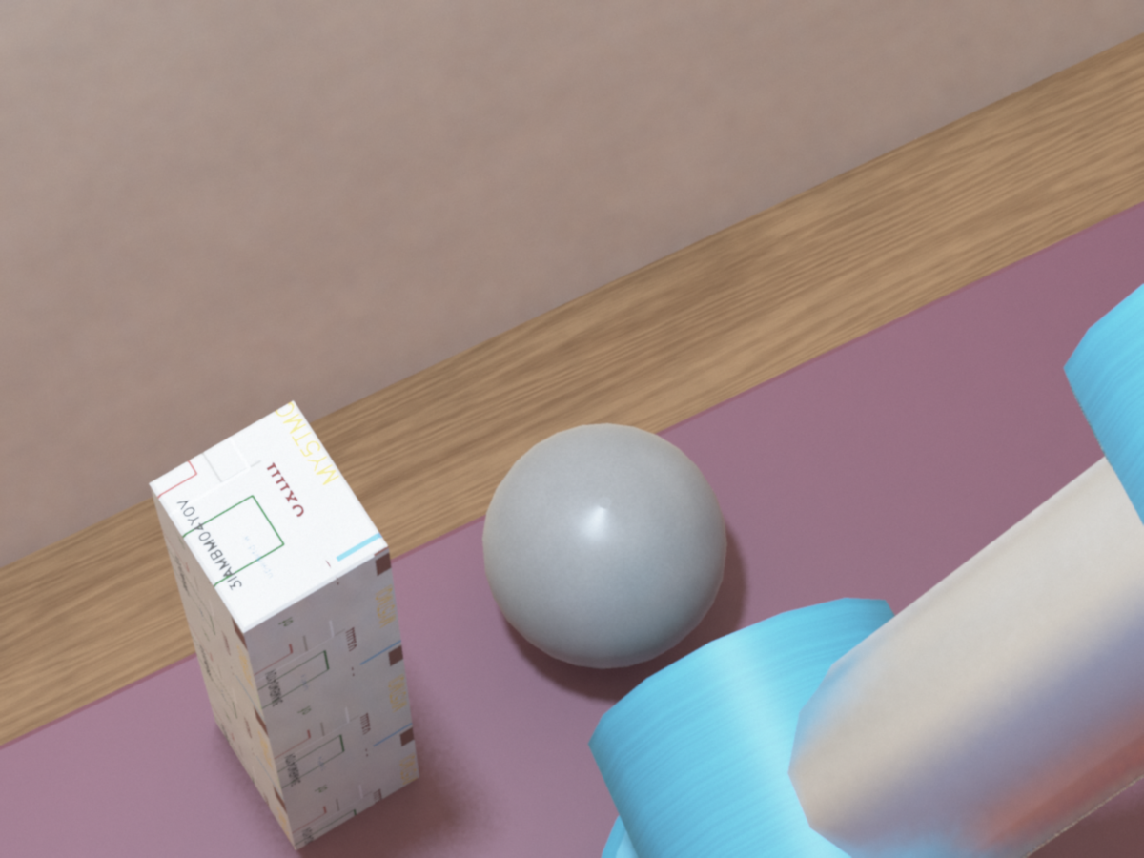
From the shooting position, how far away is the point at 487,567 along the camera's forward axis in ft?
3.68

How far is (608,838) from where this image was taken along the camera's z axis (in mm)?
1100

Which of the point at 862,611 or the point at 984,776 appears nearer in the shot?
the point at 984,776

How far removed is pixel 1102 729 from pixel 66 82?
709mm

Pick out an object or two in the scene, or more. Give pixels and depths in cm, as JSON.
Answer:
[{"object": "ball", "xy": [604, 545], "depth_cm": 109.5}]

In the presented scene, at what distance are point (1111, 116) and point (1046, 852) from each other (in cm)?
92.8

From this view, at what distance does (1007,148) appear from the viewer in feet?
6.57

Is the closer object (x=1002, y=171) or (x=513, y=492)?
(x=513, y=492)

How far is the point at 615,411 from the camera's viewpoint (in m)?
1.95

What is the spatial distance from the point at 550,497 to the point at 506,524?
1.6 cm

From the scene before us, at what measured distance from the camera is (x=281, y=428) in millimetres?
978

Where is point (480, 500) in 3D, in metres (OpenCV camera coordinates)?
(-0.043, 0.034, 1.937)

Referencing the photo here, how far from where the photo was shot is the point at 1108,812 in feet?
3.72

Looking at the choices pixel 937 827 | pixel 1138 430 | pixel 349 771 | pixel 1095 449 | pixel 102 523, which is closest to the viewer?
pixel 1138 430

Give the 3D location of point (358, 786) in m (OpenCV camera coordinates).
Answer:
(-0.057, 0.097, 1.114)

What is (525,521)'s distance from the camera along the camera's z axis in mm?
1104

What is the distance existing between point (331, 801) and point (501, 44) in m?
0.64

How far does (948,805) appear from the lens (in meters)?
0.96
